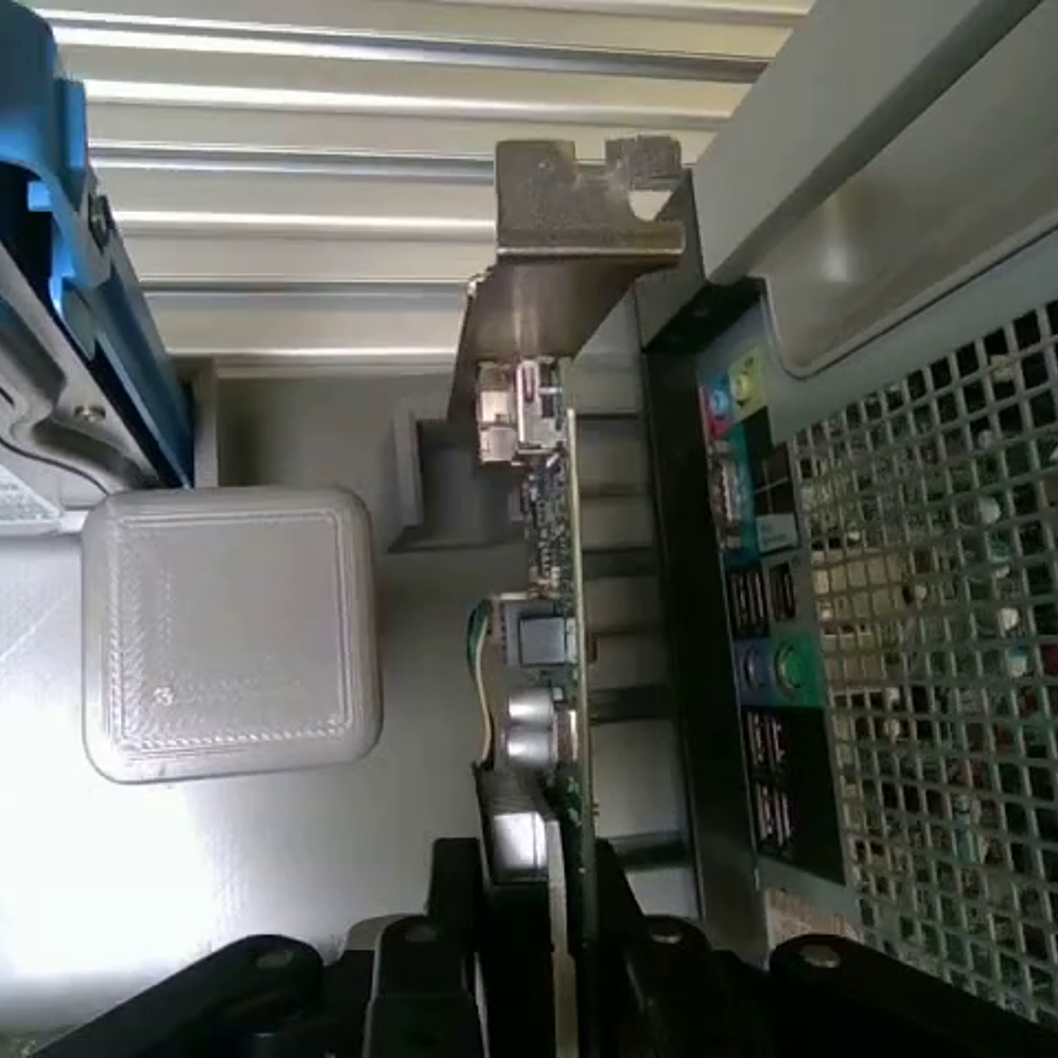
- Suppose the grey tray at (307, 884) moved straight down the image without any sideways drift. Would it end up in the left half of the frame?
a. yes
b. no
- a.
- Suppose a robot drags the square grey block at (228, 629) a little to the right. Relative to the image, is that toward the centre or away from the centre?
a. toward the centre
b. away from the centre
- a.
- If you faced the camera, which of your ears, right or left, would be nearer to the grey tray at (307, 884)?
a. right
b. left
- a.
